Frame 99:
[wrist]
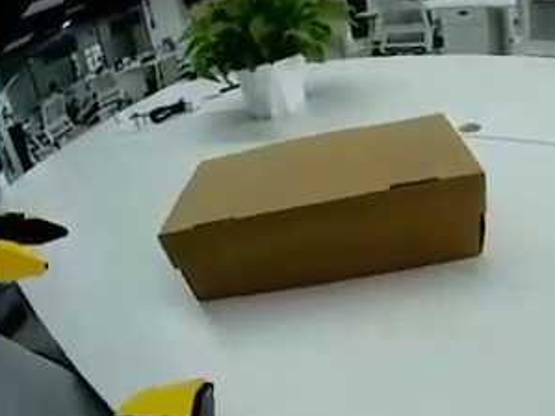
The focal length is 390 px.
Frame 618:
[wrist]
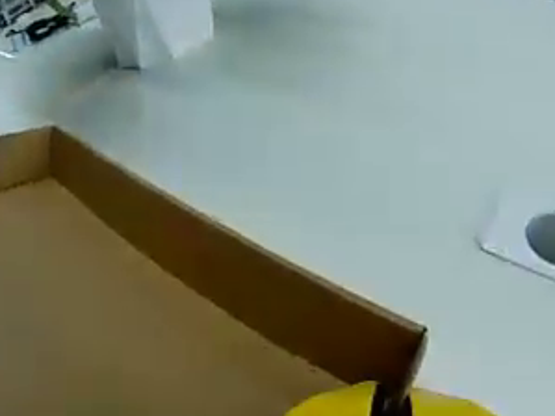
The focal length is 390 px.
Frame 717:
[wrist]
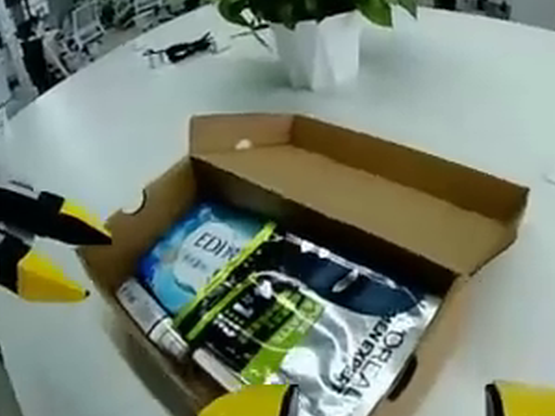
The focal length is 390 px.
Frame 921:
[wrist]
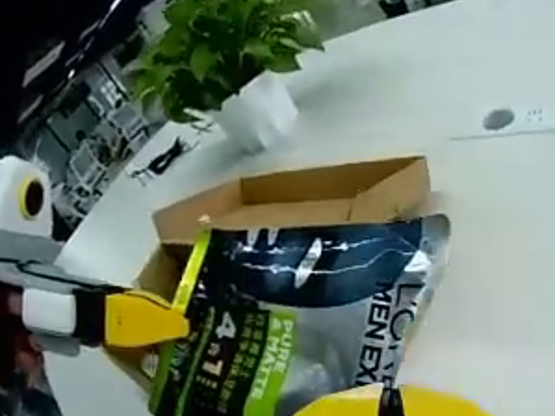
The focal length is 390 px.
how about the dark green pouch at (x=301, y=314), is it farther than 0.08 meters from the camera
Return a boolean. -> true
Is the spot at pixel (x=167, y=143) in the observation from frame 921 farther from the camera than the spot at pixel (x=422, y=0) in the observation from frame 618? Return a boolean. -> true
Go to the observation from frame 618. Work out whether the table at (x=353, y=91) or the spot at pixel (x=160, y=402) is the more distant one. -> the table at (x=353, y=91)
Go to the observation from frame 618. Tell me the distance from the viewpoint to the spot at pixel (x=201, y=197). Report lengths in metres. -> about 0.265 meters
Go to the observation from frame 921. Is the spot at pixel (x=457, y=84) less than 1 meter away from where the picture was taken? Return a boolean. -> true
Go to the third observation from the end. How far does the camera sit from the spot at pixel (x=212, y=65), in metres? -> about 0.405 meters
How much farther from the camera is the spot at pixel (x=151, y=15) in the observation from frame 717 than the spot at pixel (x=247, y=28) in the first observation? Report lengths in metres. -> 4.174 meters
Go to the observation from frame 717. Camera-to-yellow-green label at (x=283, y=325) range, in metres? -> about 0.250 meters
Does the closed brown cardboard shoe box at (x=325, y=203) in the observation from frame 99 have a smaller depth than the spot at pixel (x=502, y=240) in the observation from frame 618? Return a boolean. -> false
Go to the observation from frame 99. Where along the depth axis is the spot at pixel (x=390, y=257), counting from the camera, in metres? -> about 0.345 meters
